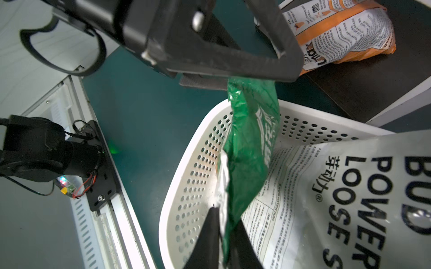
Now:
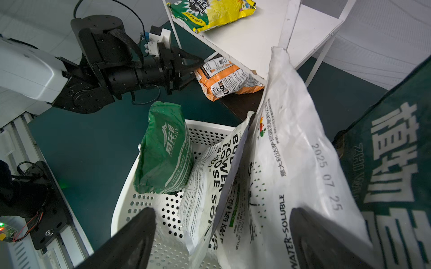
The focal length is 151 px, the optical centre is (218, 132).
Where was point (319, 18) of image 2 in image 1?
out of view
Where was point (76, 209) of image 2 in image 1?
[124, 178]
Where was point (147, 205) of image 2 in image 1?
[197, 197]
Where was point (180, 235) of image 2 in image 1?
hidden
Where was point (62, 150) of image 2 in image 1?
[113, 111]
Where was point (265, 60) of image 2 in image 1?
out of view
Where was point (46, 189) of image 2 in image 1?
[97, 152]
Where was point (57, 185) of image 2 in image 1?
[108, 148]
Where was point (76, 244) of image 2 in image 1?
[125, 215]
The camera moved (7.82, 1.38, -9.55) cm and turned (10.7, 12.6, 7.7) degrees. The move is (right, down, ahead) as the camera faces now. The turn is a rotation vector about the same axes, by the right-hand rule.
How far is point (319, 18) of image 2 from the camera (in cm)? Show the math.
Same point in image 1: out of view, so can't triangulate
Depth: about 30.4 cm
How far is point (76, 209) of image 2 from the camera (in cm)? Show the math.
Same point in image 1: (124, 178)
Lens distortion: small, but non-square pixels can throw off triangulation
Depth: about 34.9 cm
